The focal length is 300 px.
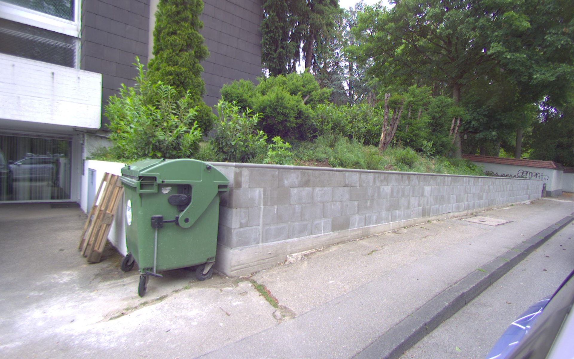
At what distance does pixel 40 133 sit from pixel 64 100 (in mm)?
2891

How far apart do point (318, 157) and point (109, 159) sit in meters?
4.83

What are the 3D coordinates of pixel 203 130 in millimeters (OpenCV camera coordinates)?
(-1504, -826, 5571)

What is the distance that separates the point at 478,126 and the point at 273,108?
16420mm

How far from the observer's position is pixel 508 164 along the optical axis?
2058 centimetres

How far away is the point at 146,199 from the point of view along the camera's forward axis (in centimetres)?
313

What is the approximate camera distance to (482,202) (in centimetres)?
1026

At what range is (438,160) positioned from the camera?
12.9 meters

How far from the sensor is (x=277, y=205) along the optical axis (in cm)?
426

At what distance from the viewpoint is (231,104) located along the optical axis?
20.0ft

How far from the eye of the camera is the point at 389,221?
6.25 meters

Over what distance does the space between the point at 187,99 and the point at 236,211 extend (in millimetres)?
2515

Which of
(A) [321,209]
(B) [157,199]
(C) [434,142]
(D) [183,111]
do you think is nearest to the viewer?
(B) [157,199]

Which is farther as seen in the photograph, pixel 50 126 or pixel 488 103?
pixel 488 103

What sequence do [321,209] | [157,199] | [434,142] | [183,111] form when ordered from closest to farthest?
[157,199]
[321,209]
[183,111]
[434,142]

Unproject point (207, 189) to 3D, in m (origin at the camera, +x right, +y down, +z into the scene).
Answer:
(-0.86, 0.15, 3.41)

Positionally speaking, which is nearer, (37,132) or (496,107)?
(37,132)

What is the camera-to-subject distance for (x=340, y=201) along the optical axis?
17.0 feet

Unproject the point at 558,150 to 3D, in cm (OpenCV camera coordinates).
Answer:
(1839, -168, 1980)

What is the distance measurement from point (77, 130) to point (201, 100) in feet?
16.6

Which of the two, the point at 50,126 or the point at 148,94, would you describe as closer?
the point at 148,94

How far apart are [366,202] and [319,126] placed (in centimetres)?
474

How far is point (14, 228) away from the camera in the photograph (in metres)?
5.78
